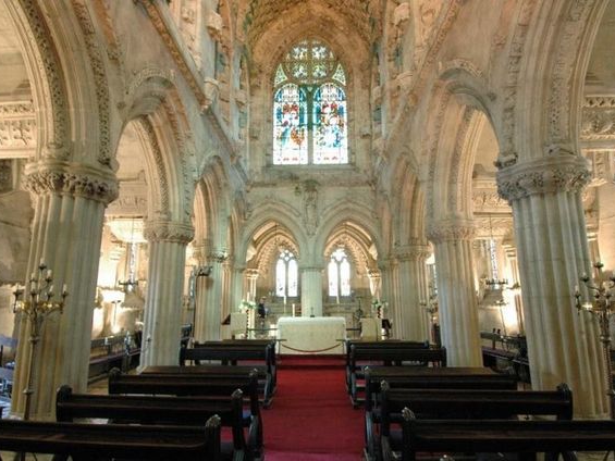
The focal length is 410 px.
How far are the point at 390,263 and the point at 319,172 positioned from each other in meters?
5.86

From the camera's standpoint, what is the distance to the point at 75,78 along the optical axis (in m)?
6.38

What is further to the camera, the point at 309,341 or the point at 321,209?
the point at 321,209

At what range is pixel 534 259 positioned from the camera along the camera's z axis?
627 cm

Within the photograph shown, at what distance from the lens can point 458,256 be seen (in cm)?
1027

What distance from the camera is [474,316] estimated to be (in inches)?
387

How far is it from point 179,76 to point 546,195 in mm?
8826

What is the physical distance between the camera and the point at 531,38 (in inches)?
250

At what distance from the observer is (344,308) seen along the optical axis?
2922 cm

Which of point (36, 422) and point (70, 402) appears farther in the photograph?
point (70, 402)

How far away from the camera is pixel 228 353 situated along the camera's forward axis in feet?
29.7

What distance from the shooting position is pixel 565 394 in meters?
4.12

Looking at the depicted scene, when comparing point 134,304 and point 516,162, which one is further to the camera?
point 134,304

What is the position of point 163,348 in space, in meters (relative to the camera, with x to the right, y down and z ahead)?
(-3.56, 2.92, 10.09)

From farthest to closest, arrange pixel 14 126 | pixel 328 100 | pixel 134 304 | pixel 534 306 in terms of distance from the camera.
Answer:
pixel 328 100
pixel 134 304
pixel 14 126
pixel 534 306

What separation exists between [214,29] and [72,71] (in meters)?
8.45

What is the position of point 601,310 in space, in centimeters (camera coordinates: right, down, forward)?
(345, 94, 491)

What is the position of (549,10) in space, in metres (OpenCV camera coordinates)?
(3.53, -3.22, 6.08)

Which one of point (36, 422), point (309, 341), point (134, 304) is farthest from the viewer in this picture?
point (134, 304)

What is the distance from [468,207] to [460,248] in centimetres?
109

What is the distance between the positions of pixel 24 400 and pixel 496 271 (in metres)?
18.0

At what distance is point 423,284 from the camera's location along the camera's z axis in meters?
15.2

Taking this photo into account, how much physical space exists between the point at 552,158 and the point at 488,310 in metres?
13.4
